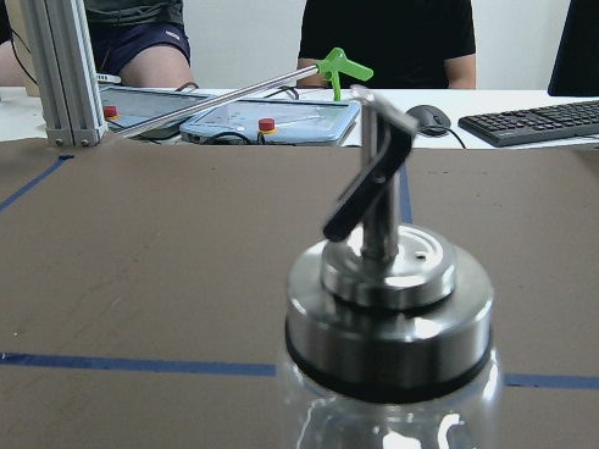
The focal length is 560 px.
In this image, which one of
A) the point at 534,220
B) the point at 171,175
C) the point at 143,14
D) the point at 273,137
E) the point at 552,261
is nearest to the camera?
the point at 552,261

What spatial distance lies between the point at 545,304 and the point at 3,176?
57.6 centimetres

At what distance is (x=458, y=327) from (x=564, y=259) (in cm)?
37.7

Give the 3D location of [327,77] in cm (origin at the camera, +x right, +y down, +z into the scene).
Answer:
(6.1, -32.0, 121.4)

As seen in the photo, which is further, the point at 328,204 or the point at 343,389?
the point at 328,204

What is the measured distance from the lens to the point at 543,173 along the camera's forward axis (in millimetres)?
610

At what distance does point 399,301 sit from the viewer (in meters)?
0.12

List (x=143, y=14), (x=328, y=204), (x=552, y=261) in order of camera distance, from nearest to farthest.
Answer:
(x=552, y=261) < (x=328, y=204) < (x=143, y=14)

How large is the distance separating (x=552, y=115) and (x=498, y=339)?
0.84m

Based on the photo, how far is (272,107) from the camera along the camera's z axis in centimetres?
112.3

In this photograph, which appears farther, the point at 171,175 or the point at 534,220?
the point at 171,175

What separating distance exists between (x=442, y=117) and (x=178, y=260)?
722 mm

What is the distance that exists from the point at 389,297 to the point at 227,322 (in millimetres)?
286

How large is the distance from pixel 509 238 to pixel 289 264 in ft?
0.64

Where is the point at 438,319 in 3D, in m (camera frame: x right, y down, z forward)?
(0.031, 0.021, 0.124)

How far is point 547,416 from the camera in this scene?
1.019 ft

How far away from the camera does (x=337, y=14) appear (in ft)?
4.97

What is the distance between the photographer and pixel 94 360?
1.205 feet

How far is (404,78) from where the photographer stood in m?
1.53

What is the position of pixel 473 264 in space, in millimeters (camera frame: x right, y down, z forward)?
(44, 10, 140)

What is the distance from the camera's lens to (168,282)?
445 millimetres

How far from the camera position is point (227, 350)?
0.37m

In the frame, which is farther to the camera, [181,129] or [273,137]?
[181,129]
